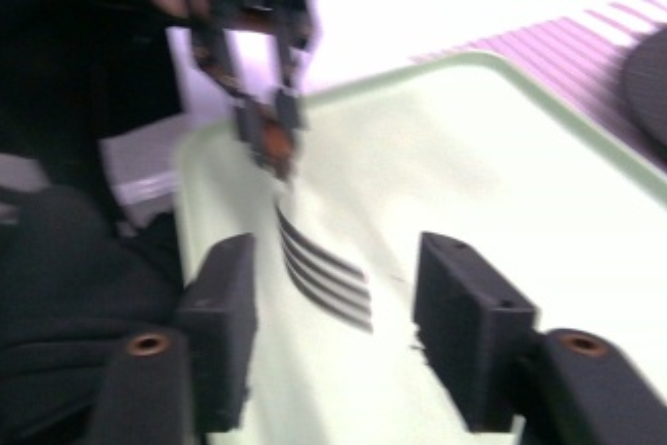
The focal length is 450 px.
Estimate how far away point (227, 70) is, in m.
0.23
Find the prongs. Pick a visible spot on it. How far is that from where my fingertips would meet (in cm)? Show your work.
Where the fingertips would meet: pixel (332, 270), depth ≈ 11.2 cm
Prongs: pixel (325, 274), depth ≈ 25.2 cm
Forward = object depth - fingertip depth = 25.2 - 11.2 = 14.0 cm
Right of the fingertips ≈ 0.7 cm
Down from the fingertips ≈ 1.0 cm
Total distance = sqrt(forward^2 + right^2 + down^2) = sqrt(14.0^2 + 0.7^2 + 1.0^2) = 14.1 cm
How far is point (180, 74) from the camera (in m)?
0.44
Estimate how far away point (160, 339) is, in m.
0.07
